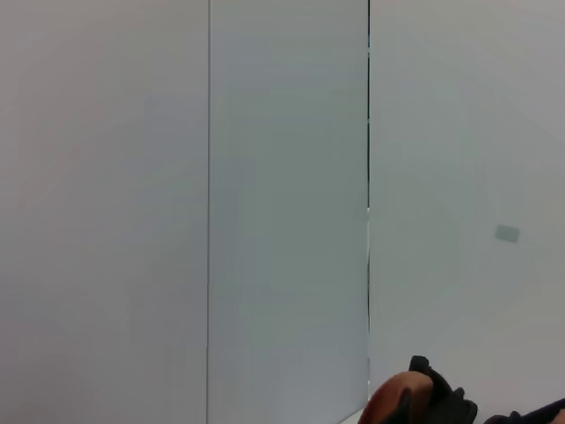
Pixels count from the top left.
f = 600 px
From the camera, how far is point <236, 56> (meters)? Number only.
0.668

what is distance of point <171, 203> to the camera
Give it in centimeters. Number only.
58.1

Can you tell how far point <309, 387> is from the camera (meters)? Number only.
0.799

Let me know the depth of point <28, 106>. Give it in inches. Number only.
17.8

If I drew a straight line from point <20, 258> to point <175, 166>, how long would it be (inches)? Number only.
7.2

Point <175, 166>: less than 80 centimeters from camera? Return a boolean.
True

